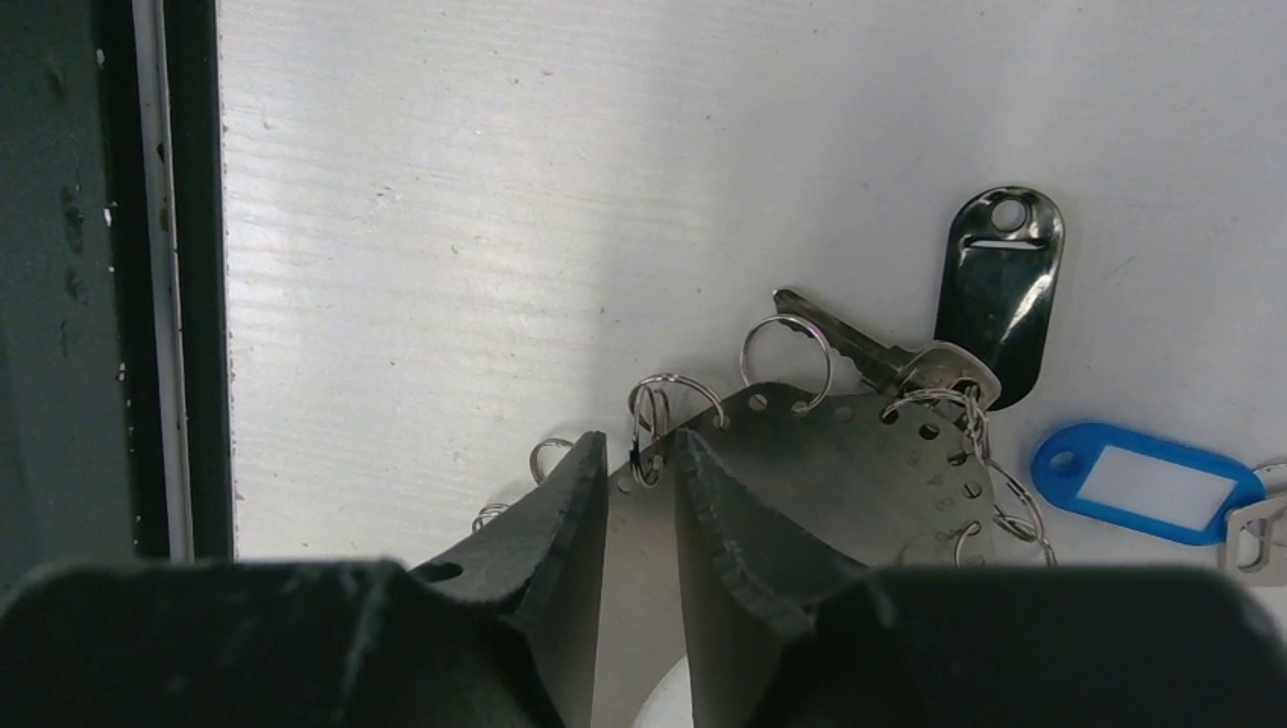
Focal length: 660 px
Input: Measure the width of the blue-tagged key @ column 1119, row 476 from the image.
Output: Approximately 0.02 m.
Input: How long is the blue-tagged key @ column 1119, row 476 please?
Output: Approximately 0.04 m.
